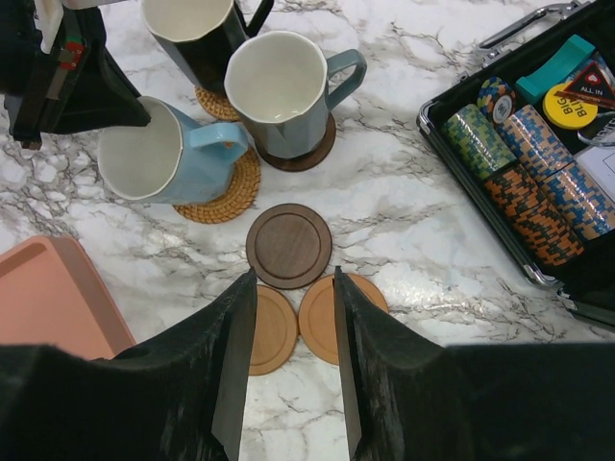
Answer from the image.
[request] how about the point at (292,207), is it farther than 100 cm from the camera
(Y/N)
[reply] N
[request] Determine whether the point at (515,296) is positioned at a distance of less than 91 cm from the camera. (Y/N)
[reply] Y
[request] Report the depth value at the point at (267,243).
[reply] 39.4 cm, roughly.
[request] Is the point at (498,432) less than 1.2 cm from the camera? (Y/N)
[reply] N
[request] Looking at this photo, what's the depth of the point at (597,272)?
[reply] Around 32.0 cm.
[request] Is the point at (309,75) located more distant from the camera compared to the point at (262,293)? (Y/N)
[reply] N
